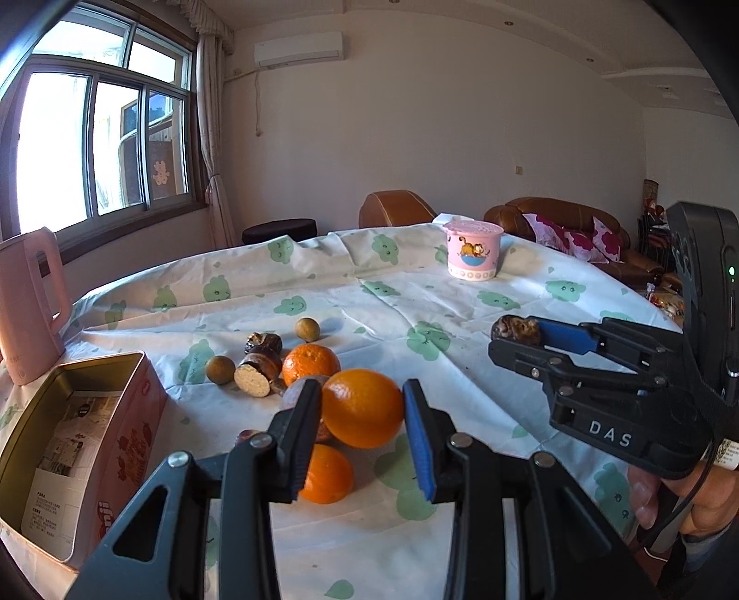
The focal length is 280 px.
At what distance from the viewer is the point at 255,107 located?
1.90 m

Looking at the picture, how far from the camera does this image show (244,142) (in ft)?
6.67

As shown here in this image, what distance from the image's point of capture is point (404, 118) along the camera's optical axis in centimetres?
203.9

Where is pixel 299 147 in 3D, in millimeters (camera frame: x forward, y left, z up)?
(2121, 549, 1480)

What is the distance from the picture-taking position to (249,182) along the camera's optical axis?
2.21 metres

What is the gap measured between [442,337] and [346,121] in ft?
8.11

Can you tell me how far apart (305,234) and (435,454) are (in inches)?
83.55

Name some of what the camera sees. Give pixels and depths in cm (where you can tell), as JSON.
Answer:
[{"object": "open gold-lined tin box", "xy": [69, 443]}, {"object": "cloud-print tablecloth", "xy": [462, 333], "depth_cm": 28.7}, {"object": "round orange", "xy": [363, 409], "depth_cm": 10.7}]

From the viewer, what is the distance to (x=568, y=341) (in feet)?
0.49

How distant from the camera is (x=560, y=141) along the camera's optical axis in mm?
2058

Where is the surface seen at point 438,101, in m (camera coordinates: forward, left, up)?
(1.953, -0.694, 1.946)

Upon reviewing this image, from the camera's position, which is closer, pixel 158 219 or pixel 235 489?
pixel 235 489

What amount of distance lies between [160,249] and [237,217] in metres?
1.00

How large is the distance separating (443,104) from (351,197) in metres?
1.27

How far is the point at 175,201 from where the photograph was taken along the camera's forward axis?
163.8cm

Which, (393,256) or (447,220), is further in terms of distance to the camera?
(447,220)

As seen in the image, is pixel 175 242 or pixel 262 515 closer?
pixel 262 515

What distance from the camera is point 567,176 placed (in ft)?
7.34
